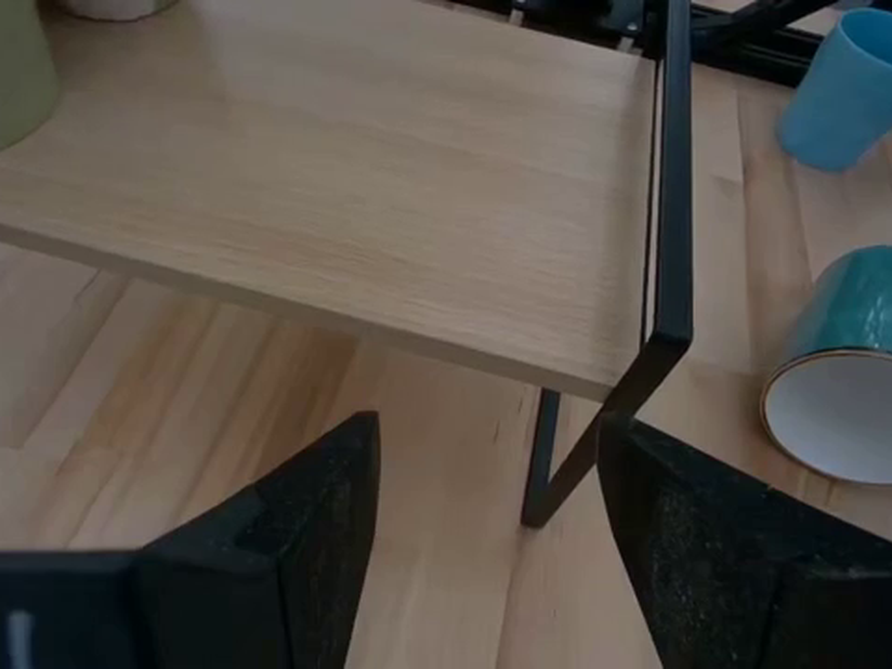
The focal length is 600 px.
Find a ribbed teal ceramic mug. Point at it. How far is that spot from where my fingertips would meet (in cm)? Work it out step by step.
Where the fingertips would meet: pixel (500, 445), depth ~ 11.0 cm
Ribbed teal ceramic mug: pixel (872, 387), depth ~ 30.7 cm
Forward = object depth - fingertip depth = 30.7 - 11.0 = 19.7 cm
Right of the fingertips ~ 21.0 cm
Down from the fingertips ~ 0.5 cm
Straight-line distance = sqrt(forward**2 + right**2 + down**2) = sqrt(19.7**2 + 21.0**2 + 0.5**2) = 28.8 cm
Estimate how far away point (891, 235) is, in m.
0.480
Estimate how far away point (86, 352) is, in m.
0.336
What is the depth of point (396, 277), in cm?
20.7
